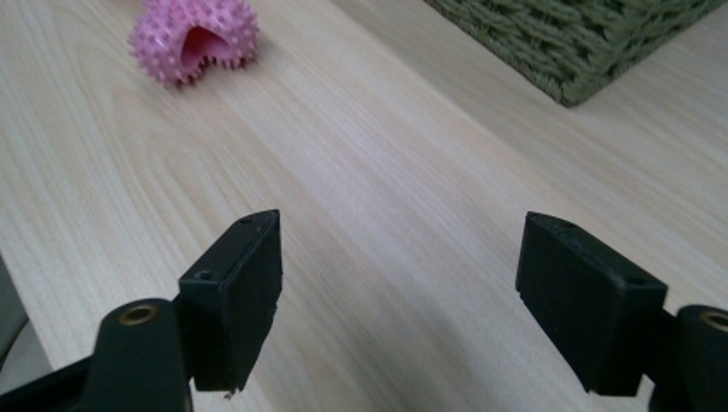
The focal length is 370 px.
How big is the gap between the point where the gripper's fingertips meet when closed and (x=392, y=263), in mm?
35

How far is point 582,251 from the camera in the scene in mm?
74

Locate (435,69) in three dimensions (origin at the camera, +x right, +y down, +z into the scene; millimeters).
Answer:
(37, -70, 190)

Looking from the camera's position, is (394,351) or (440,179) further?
(440,179)

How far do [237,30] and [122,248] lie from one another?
0.107 metres

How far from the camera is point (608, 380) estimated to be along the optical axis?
68 millimetres

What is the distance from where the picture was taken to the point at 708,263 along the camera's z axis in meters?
0.143

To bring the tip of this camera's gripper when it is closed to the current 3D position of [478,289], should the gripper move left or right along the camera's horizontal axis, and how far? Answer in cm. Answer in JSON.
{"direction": "right", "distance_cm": 3.4}

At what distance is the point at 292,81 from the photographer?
0.186 m

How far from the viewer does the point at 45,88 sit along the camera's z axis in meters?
0.183

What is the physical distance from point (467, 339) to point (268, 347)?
7.0 cm

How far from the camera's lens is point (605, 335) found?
6.7 centimetres

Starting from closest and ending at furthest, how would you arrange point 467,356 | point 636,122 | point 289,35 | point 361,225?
point 467,356
point 361,225
point 636,122
point 289,35

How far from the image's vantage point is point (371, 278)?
0.140 meters

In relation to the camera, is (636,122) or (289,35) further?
(289,35)

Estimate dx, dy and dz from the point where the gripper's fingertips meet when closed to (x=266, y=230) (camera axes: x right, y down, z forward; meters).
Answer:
(-0.030, -0.001, -0.029)

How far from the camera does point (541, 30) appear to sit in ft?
0.553

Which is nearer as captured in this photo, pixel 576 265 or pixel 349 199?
pixel 576 265

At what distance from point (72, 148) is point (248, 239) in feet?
0.463

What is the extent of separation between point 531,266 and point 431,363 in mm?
56

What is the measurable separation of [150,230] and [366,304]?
0.091 meters

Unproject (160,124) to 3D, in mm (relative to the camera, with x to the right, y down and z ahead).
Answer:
(-95, -38, 173)

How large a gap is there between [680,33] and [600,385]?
22.8cm

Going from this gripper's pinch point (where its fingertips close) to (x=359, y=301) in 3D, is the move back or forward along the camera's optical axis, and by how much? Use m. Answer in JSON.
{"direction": "forward", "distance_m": 0.024}

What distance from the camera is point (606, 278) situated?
67 mm

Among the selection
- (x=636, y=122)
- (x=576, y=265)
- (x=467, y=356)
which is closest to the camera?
(x=576, y=265)

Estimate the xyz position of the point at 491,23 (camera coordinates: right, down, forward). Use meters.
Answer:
(0.065, -0.093, 0.188)
